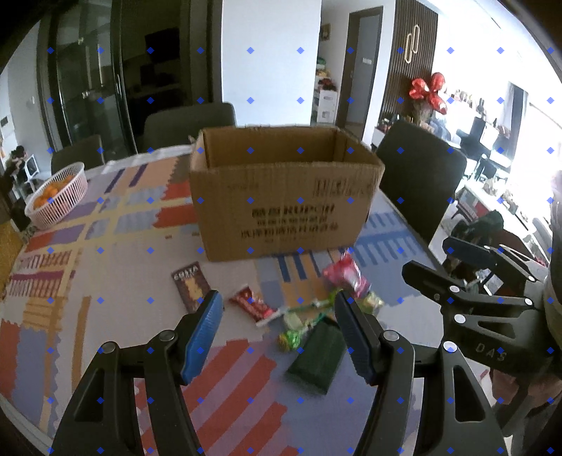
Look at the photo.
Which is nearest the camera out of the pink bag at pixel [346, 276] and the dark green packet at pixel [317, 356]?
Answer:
The dark green packet
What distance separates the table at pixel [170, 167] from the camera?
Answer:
52.4 centimeters
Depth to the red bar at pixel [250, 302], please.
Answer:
25.1 centimeters
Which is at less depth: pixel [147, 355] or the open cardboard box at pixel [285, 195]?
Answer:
Pixel [147, 355]
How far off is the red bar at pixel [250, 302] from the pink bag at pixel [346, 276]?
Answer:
12.5 centimeters
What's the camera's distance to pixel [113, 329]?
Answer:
21.7 centimeters
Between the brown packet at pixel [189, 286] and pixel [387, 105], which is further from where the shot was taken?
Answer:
Pixel [387, 105]
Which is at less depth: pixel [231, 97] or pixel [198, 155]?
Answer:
Pixel [198, 155]
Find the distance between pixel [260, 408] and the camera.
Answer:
17.8 centimeters
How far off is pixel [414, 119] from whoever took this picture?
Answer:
200.6 centimeters
